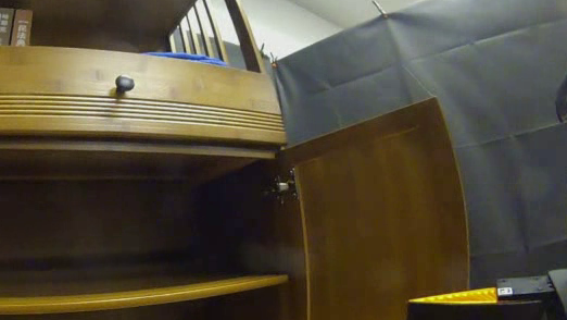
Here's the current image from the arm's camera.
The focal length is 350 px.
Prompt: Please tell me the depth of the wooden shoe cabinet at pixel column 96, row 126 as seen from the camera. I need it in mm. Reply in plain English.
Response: Looks like 399mm.

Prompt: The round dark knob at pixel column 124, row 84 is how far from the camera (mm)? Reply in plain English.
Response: 429mm from the camera.

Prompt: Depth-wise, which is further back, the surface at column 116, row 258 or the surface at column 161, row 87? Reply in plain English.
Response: The surface at column 116, row 258 is deeper.

